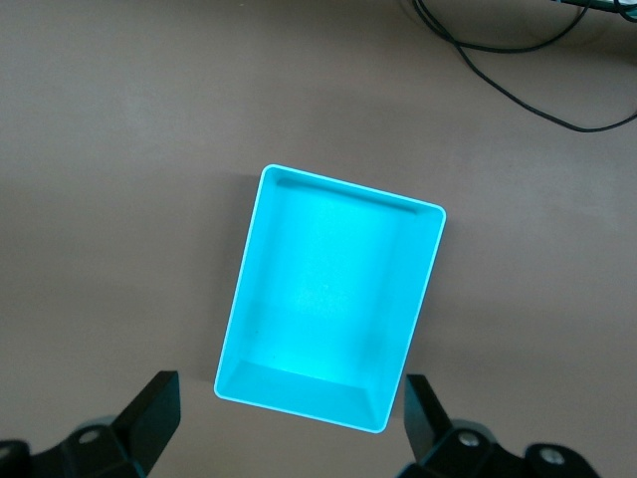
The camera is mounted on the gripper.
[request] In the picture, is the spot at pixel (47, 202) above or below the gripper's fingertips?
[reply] above
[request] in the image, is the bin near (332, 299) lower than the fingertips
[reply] no
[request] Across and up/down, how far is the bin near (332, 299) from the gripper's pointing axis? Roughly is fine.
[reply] 1 inch right, 3 inches down
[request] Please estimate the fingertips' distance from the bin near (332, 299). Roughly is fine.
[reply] 17 inches
